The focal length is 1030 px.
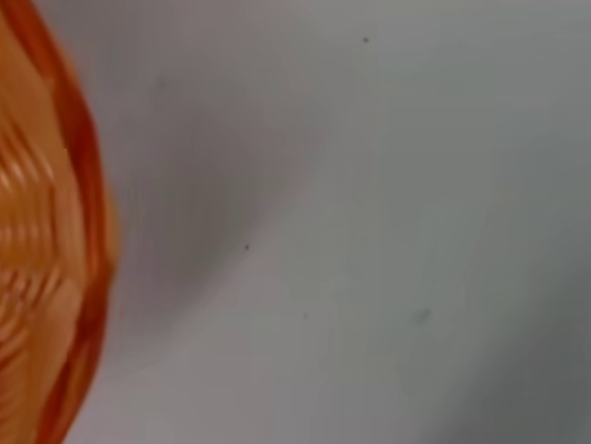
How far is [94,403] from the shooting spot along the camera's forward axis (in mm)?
301

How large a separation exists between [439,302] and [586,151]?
0.059 metres

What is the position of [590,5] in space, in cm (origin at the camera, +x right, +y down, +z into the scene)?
(8.4, -6.1, 29.4)

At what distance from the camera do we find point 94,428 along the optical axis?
0.984 feet

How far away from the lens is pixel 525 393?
0.915 ft

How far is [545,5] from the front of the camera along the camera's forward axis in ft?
0.973

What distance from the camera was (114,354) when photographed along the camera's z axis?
11.91 inches

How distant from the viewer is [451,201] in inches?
11.49

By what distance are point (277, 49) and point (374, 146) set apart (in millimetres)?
41

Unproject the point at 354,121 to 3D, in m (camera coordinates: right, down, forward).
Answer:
(0.017, -0.029, 0.301)

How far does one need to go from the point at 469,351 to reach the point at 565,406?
0.030 m

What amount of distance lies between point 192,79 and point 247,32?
21mm

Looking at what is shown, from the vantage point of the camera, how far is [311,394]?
29.0cm

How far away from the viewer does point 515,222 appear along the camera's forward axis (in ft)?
0.944

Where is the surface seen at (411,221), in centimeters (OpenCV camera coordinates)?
(3.3, 0.0, 29.3)

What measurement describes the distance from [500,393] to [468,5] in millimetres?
111

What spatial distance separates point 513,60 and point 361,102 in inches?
1.77

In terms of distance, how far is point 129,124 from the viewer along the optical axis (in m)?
0.312
